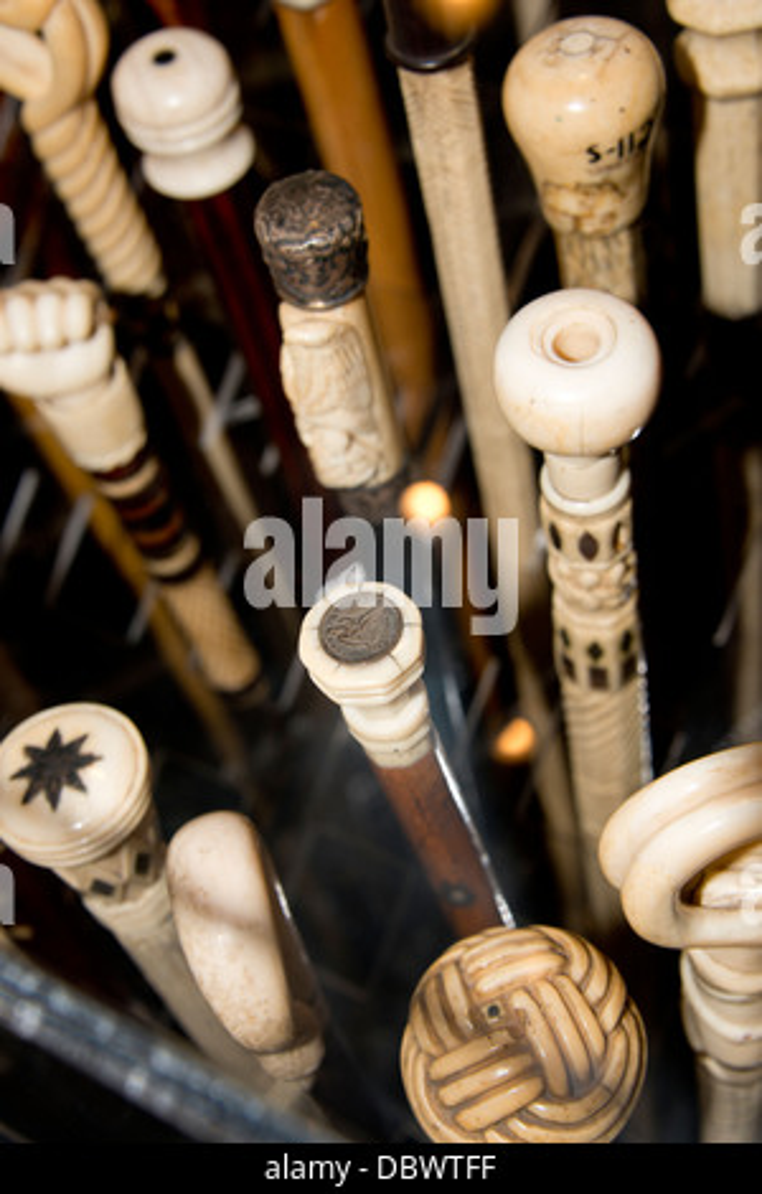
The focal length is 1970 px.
The distance between the lens and the ivory cane handle @ [590, 143] is 44 centimeters.
The distance between the lens and the round knob handle @ [521, 1042] is 41 centimeters.
The distance between the lens and the dark wooden cane shaft @ [443, 844] is 46 centimeters.
The distance between the lens and point [560, 829] is 62 centimeters.
The distance between the lens and the cream colored ivory knob @ [242, 943] is 42 centimeters.
The distance between the lens and point [557, 491] is 44 centimeters.
From where the picture was taken, point [740, 1025] is about 45 centimeters away.
The distance between the camera and point [52, 52] comes out to 50 centimeters.
